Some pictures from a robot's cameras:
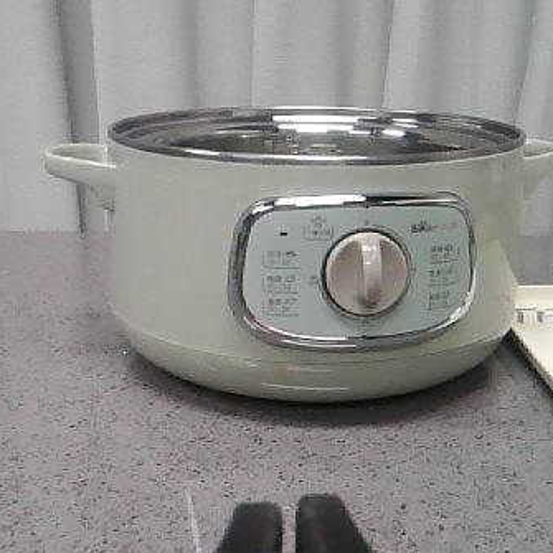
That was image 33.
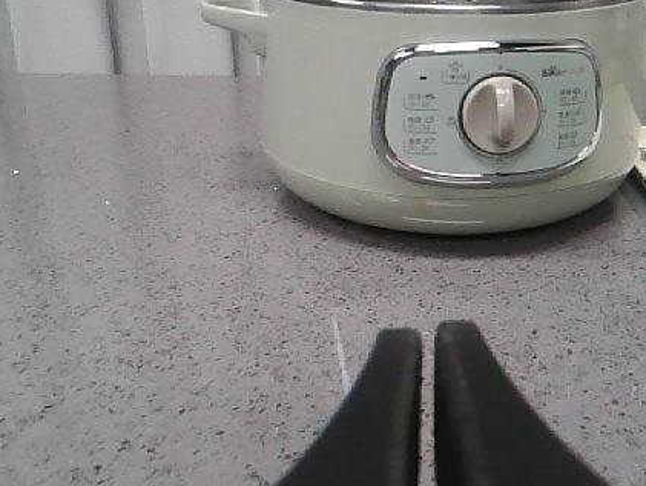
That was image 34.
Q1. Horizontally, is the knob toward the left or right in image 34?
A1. Right

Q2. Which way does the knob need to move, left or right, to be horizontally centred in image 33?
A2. Left

